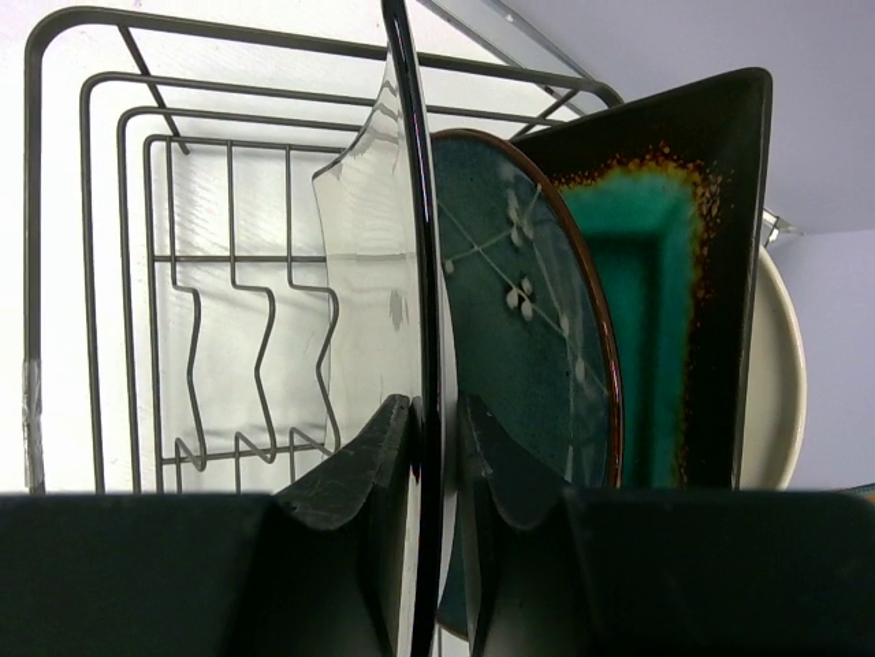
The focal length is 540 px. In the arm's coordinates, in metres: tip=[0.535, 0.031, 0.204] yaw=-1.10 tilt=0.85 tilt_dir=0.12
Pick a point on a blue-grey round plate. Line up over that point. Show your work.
Blue-grey round plate: pixel (527, 314)
Spot straight below the gripper: (325, 339)
Gap right in the image ~ 0.048 m
Gap up in the image ~ 0.022 m
Image right, in the arm's axes = (cos(yaw), sin(yaw)) = (cos(-1.10), sin(-1.10)) = (0.454, -0.891)
Image up, in the arm's axes = (-sin(yaw), cos(yaw)) = (0.891, 0.454)
Move = gap right * image right + gap up * image up = 0.048 * (0.454, -0.891) + 0.022 * (0.891, 0.454) = (0.041, -0.033) m
Target = tip + move = (0.535, 0.031) + (0.041, -0.033) = (0.576, -0.002) m
Distance to move = sqrt(0.041**2 + (-0.033)**2) = 0.053 m
Lined up already (within 0.02 m)? 0.053 >= 0.02, so no
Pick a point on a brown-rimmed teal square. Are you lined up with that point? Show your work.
Brown-rimmed teal square: pixel (669, 259)
Spot straight below the gripper: (325, 339)
Gap right in the image ~ 0.086 m
Gap up in the image ~ 0.041 m
Image right, in the arm's axes = (cos(yaw), sin(yaw)) = (cos(-1.10), sin(-1.10)) = (0.454, -0.891)
Image up, in the arm's axes = (-sin(yaw), cos(yaw)) = (0.891, 0.454)
Move = gap right * image right + gap up * image up = 0.086 * (0.454, -0.891) + 0.041 * (0.891, 0.454) = (0.076, -0.058) m
Target = tip + move = (0.535, 0.031) + (0.076, -0.058) = (0.611, -0.027) m
Distance to move = sqrt(0.076**2 + (-0.058)**2) = 0.096 m
Lined up (within 0.02 m)? 0.096 >= 0.02, so no
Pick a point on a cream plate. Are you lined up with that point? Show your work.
Cream plate: pixel (778, 371)
Spot straight below the gripper: (325, 339)
Gap right in the image ~ 0.135 m
Gap up in the image ~ 0.000 m
Image right, in the arm's axes = (cos(yaw), sin(yaw)) = (cos(-1.10), sin(-1.10)) = (0.454, -0.891)
Image up, in the arm's axes = (-sin(yaw), cos(yaw)) = (0.891, 0.454)
Move = gap right * image right + gap up * image up = 0.135 * (0.454, -0.891) + 0.000 * (0.891, 0.454) = (0.061, -0.120) m
Target = tip + move = (0.535, 0.031) + (0.061, -0.120) = (0.596, -0.089) m
Distance to move = sqrt(0.061**2 + (-0.120)**2) = 0.135 m
Lined up (within 0.02 m)? 0.135 >= 0.02, so no
